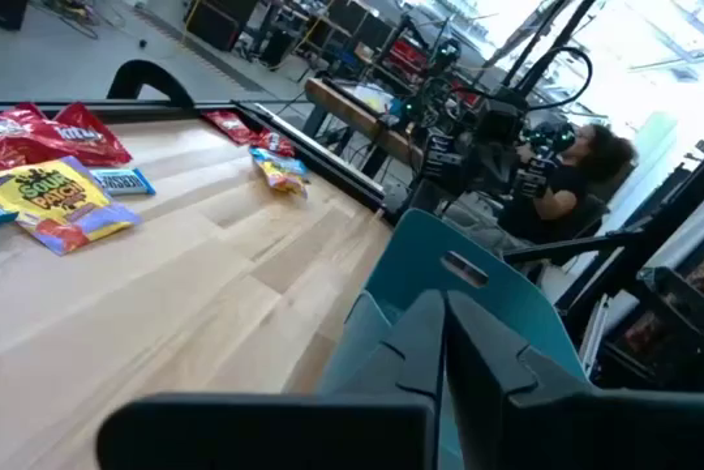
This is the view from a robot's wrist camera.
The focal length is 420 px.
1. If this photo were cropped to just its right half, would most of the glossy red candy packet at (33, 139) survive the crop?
No
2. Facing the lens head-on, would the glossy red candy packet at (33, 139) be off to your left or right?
Right
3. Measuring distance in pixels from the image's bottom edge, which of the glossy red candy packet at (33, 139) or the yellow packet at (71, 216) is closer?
The yellow packet
